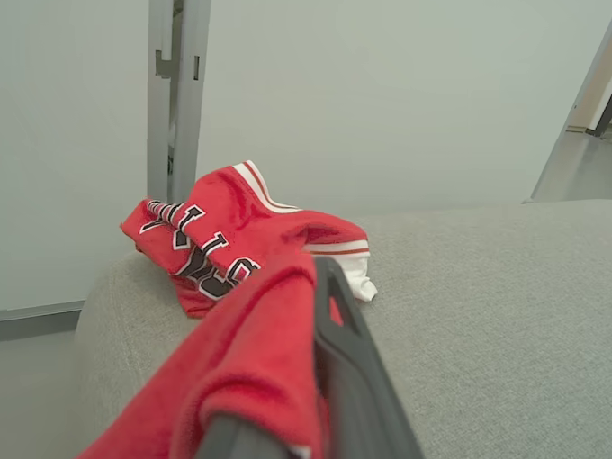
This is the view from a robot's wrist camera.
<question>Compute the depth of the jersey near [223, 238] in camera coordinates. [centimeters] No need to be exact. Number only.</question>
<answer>33</answer>
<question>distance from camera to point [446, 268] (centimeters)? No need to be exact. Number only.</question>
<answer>45</answer>
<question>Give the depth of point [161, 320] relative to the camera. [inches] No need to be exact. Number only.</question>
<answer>14</answer>
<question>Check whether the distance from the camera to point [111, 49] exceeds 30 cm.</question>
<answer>Yes</answer>
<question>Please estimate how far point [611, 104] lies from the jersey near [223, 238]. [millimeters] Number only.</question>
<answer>3404</answer>
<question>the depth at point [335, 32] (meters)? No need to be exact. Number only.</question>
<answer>0.68</answer>
